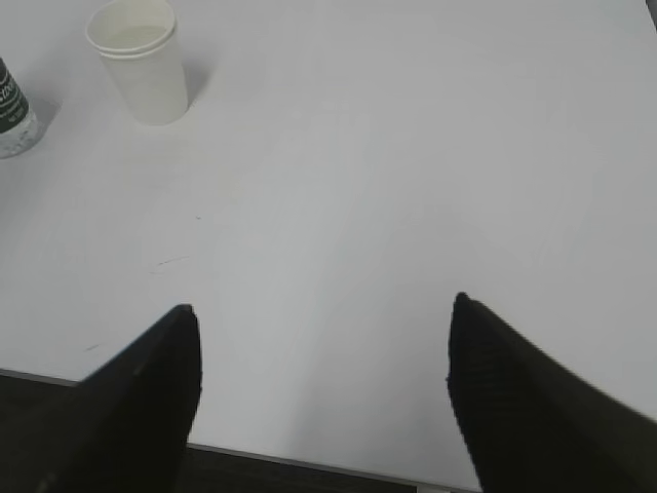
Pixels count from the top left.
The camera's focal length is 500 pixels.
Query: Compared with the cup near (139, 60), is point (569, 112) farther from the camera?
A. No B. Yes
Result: B.
